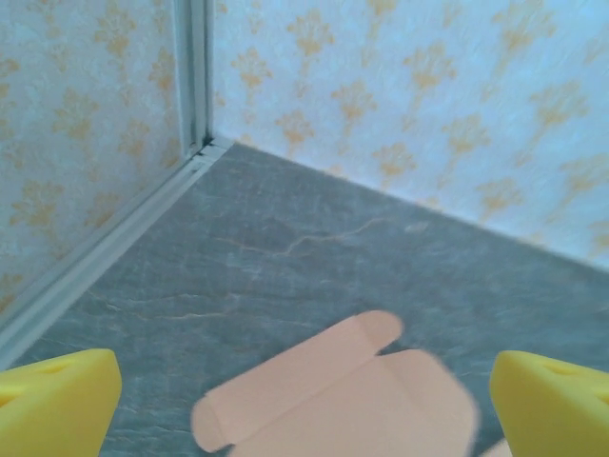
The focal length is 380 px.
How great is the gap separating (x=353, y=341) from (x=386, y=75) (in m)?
0.304

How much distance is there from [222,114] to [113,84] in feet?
0.585

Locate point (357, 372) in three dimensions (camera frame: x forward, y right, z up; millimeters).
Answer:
(318, 49, -122)

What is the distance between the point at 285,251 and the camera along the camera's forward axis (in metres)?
0.407

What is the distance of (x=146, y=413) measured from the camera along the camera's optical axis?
273 millimetres

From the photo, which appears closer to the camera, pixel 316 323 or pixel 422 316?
pixel 316 323

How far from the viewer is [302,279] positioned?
1.259 ft

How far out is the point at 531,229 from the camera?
0.492 metres

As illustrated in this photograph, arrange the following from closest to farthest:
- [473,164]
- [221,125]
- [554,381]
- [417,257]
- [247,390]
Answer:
[554,381]
[247,390]
[417,257]
[473,164]
[221,125]

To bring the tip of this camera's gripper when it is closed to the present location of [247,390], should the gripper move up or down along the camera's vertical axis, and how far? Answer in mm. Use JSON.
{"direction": "down", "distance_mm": 92}

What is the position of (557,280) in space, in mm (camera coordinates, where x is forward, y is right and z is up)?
(439, 304, -60)

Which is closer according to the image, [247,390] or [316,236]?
[247,390]

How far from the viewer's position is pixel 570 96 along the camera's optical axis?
388mm

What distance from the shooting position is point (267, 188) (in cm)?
48.2

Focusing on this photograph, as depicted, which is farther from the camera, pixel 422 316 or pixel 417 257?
pixel 417 257

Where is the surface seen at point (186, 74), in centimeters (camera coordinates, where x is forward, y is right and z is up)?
(49.2, -14.9, 20.4)

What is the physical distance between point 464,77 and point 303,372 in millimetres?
354

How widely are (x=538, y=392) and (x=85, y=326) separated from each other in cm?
33.4

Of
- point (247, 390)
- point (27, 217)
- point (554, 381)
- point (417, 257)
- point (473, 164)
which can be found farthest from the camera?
point (473, 164)

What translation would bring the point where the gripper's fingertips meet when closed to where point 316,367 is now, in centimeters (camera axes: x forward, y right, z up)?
(22.3, 1.3, -8.2)

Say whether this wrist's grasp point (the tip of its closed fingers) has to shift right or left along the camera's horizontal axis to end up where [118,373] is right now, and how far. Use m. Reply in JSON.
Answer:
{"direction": "left", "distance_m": 0.048}

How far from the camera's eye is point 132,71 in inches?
16.24

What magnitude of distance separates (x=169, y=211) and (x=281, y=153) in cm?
19.9

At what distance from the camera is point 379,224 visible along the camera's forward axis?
0.463m

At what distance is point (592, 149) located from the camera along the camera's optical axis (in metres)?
0.412

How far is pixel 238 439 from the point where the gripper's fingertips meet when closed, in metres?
0.215

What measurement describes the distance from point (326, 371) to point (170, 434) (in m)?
0.128
